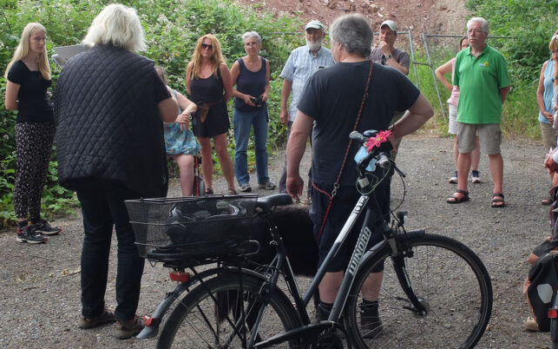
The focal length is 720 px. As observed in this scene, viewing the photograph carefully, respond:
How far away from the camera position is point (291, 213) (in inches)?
169

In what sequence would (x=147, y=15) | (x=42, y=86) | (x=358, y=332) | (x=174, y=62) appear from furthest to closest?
(x=147, y=15) > (x=174, y=62) > (x=42, y=86) > (x=358, y=332)

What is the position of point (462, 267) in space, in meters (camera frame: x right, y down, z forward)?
(1.03, 0.52, 3.99)

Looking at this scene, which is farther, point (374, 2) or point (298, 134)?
point (374, 2)

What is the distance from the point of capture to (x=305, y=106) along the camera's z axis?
13.2 ft

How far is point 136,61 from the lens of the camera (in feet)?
14.9

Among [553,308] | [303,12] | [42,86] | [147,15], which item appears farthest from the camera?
[303,12]

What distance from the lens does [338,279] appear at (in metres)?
4.08

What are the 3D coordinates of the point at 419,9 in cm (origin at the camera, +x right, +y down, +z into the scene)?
(801, -937, 4018)

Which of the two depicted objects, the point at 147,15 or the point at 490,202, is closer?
the point at 490,202

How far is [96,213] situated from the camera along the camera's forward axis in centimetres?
470

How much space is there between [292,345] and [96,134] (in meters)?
1.84

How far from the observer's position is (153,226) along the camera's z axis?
10.7 ft

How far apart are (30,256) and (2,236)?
0.96m

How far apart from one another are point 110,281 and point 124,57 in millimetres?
2349

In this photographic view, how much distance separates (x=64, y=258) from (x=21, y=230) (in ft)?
2.65

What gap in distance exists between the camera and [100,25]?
4516 millimetres

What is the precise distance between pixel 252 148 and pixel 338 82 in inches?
330

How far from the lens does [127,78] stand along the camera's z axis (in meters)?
4.47

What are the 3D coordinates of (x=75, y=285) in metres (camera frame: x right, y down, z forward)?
(-1.68, 0.91, 6.15)

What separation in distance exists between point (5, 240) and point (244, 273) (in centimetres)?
504

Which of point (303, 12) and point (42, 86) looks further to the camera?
point (303, 12)

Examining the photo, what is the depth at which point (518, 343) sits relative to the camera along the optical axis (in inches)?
175
